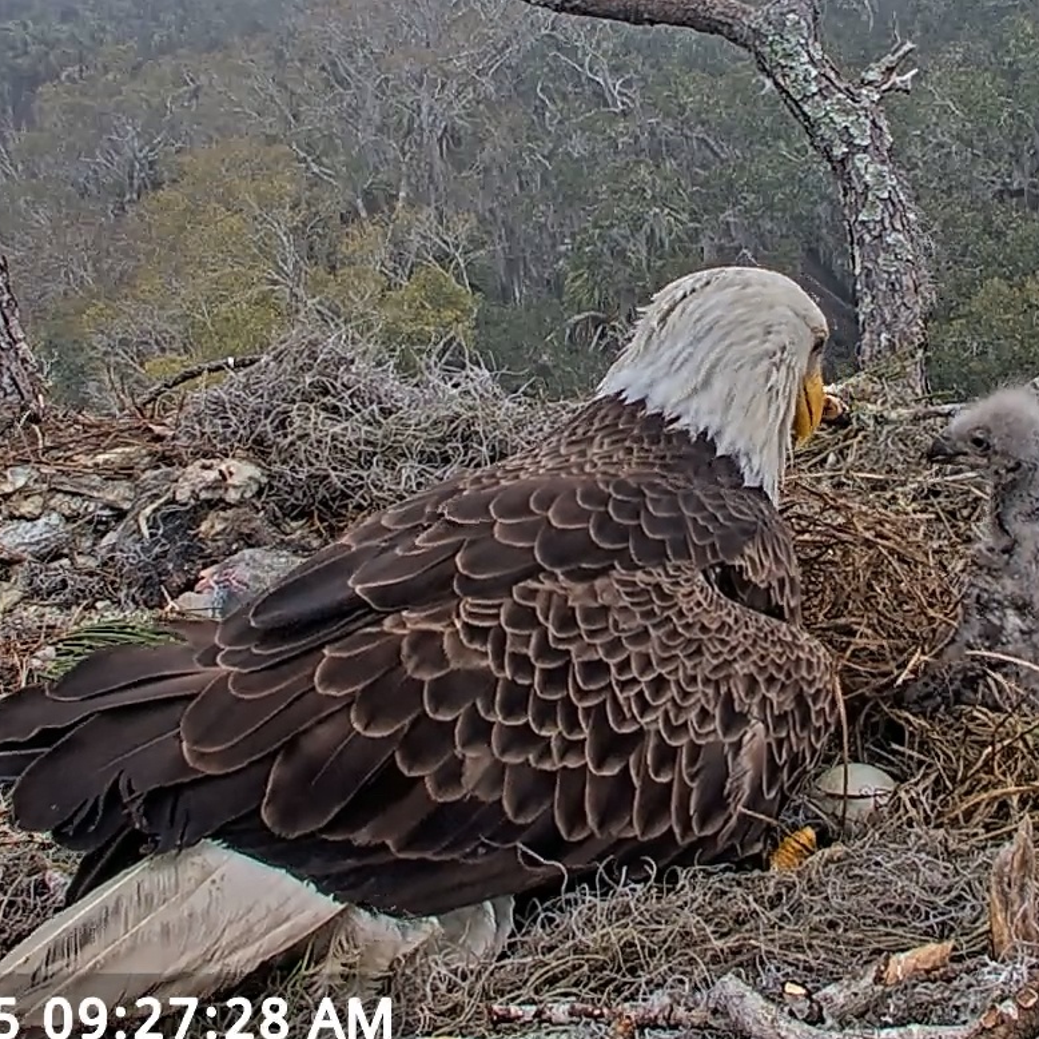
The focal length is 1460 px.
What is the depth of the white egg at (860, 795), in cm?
271.5
